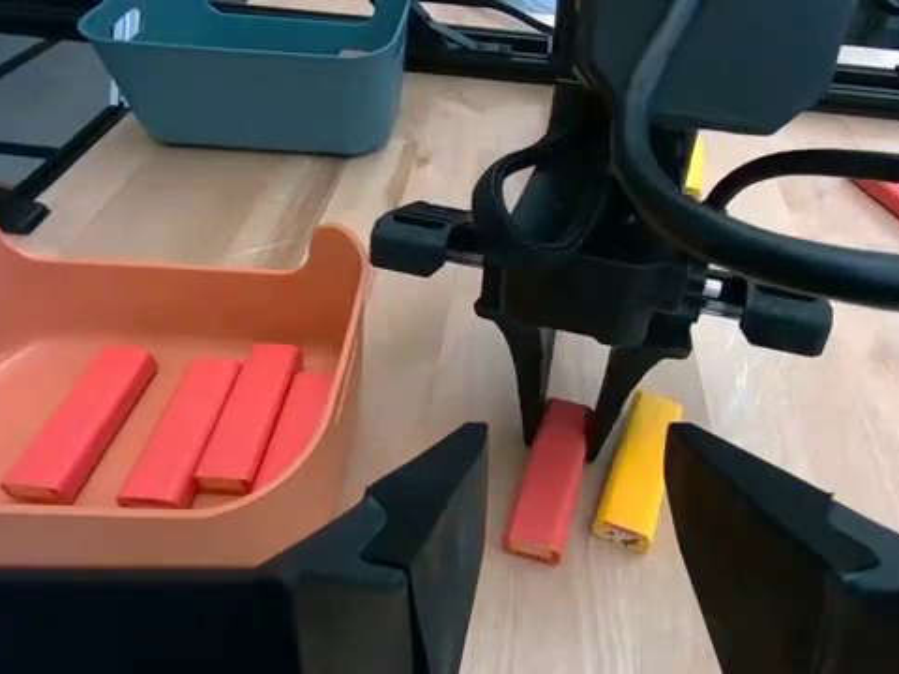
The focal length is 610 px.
Operator: Which direction, right or left, would a robot push the yellow block @ <628, 508> to get it to the red block @ <45, 478>?
[A] right [B] left
Robot: B
Operator: Would a 70mm forward shift leave the gripper's fingertips beyond the red block @ <45, 478>?
[A] Yes [B] No
Robot: B
Operator: Considering only vertical motion in the image, which direction moves the gripper toward the red block @ <45, 478>?
[A] down [B] up
Robot: A
